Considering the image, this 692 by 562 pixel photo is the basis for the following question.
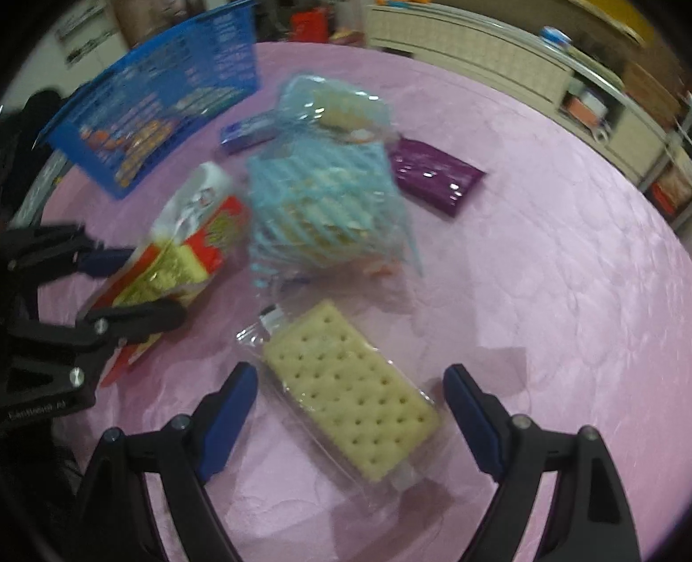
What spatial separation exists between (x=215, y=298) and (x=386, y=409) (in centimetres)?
10.5

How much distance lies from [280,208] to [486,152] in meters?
0.166

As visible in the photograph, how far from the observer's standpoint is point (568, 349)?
0.358 ft

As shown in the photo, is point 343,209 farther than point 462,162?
No

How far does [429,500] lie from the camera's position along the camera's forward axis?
87 millimetres

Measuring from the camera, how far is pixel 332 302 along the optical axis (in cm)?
13.1

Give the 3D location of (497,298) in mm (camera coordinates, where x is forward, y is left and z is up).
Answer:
(126, -79, -8)

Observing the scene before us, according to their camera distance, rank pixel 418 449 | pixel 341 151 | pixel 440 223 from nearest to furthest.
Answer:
pixel 418 449, pixel 341 151, pixel 440 223

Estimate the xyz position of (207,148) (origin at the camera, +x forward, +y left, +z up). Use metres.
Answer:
(0.202, 0.126, 0.121)

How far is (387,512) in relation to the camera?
0.283 ft

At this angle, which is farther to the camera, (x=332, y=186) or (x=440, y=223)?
(x=440, y=223)

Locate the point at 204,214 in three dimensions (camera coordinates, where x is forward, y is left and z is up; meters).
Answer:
(0.142, 0.083, 0.040)

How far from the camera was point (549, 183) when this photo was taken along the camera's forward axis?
0.528ft

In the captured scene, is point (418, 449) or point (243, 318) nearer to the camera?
point (418, 449)

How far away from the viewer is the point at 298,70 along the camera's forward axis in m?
0.268

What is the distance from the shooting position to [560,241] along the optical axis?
0.138 m

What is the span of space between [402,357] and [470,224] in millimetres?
88

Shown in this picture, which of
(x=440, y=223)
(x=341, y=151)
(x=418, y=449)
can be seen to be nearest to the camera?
(x=418, y=449)

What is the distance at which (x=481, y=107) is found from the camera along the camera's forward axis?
0.685 feet

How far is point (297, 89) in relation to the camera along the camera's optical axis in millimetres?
141

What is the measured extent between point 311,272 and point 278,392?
0.061m

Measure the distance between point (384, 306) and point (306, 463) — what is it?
0.270 feet

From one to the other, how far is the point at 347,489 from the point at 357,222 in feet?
0.385
